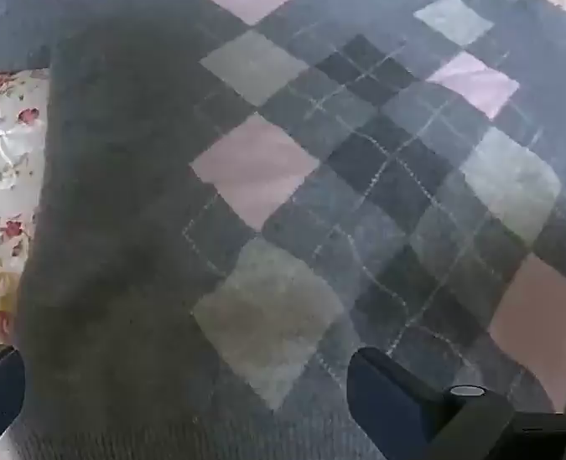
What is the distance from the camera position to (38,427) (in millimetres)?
209

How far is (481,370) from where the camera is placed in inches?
9.39

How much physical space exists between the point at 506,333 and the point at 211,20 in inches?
10.89

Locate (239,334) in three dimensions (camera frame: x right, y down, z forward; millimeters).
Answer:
(-17, 41, 243)

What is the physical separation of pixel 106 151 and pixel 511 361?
21.7 centimetres

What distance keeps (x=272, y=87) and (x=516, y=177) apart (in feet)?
0.485

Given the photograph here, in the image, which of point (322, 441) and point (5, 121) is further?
point (5, 121)

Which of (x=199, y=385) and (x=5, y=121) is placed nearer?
(x=199, y=385)

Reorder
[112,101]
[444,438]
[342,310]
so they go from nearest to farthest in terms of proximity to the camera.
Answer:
[444,438] < [342,310] < [112,101]

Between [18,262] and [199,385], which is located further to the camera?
[18,262]

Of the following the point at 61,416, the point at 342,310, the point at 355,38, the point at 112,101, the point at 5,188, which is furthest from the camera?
the point at 355,38

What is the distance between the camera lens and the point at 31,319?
24.0cm

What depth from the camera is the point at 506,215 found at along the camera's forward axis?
0.303m

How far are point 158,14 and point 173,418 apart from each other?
0.287 m

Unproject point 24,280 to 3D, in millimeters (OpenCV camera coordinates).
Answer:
(-111, 22, 254)

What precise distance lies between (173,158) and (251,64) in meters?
0.099

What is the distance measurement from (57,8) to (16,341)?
0.252 meters

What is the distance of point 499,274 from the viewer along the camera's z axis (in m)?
0.277

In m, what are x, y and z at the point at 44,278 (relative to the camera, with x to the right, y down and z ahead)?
(-0.102, 0.021, 0.255)

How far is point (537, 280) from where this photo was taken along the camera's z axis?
277 millimetres

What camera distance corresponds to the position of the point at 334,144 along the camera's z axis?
321mm

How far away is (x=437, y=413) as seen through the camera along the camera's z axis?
108 millimetres

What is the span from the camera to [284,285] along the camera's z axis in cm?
26.0
